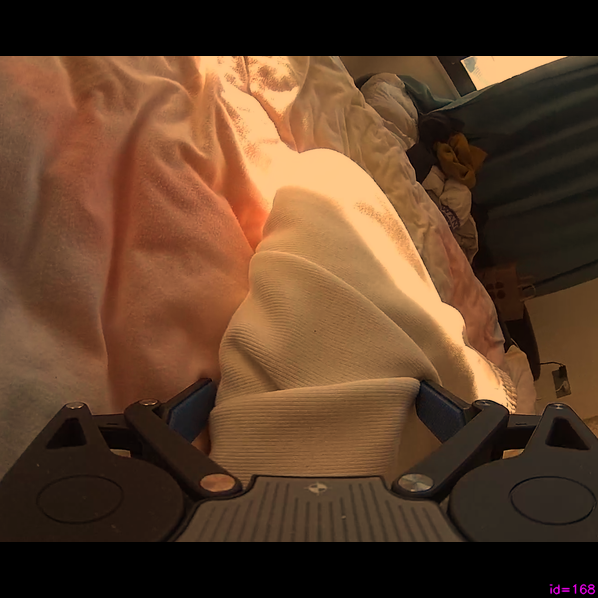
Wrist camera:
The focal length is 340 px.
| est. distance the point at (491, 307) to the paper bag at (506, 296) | 107 cm |
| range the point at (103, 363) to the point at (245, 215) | 14 cm |
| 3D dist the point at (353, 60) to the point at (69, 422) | 165 cm |
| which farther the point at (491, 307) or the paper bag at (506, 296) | The paper bag at (506, 296) |
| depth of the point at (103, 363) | 13 cm |
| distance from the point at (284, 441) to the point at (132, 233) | 12 cm |
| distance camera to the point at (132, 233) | 15 cm |
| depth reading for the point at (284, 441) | 11 cm |
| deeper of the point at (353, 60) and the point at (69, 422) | The point at (353, 60) |
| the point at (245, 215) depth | 23 cm |
